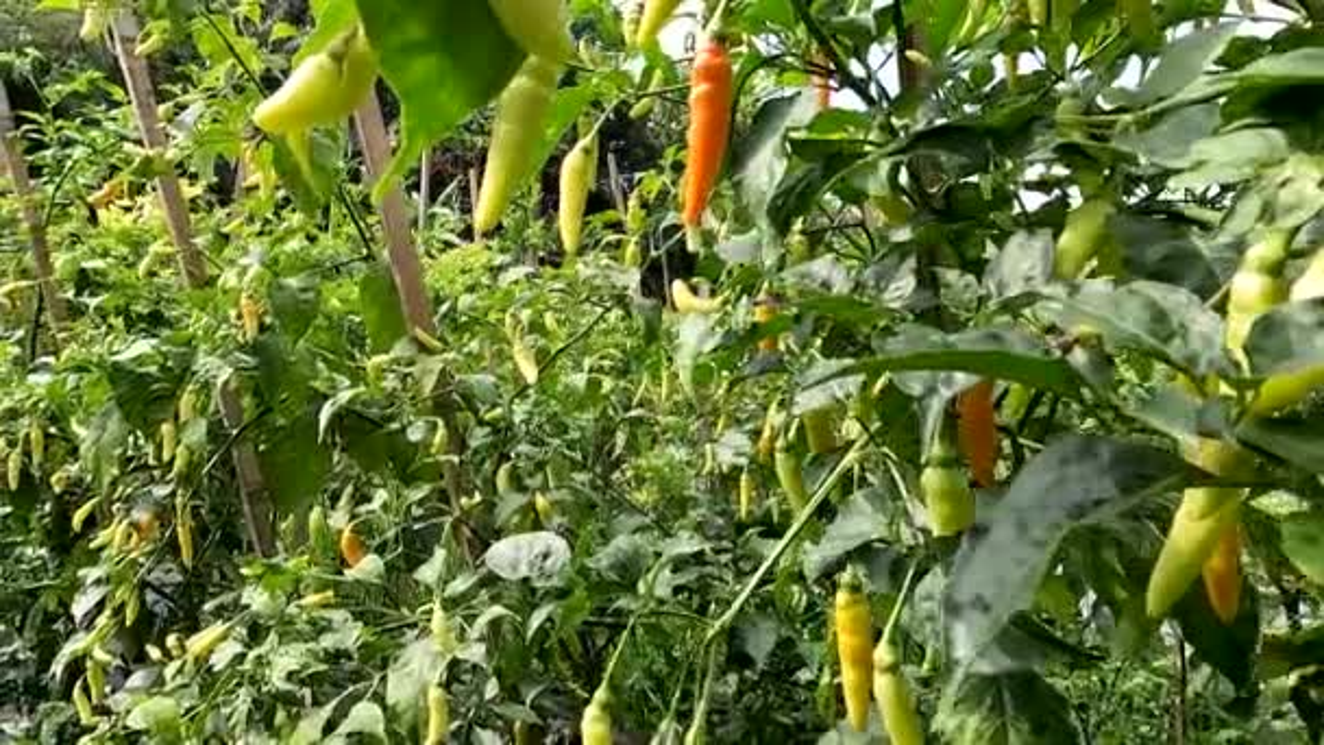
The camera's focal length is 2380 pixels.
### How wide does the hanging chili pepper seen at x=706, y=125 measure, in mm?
~18 millimetres

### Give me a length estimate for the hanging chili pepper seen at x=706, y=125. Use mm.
~84 millimetres

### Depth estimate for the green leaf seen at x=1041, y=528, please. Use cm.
~82.4 centimetres

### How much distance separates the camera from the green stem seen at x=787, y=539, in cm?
~121.9 centimetres

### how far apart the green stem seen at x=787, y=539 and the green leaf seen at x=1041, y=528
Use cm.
~40.2 centimetres

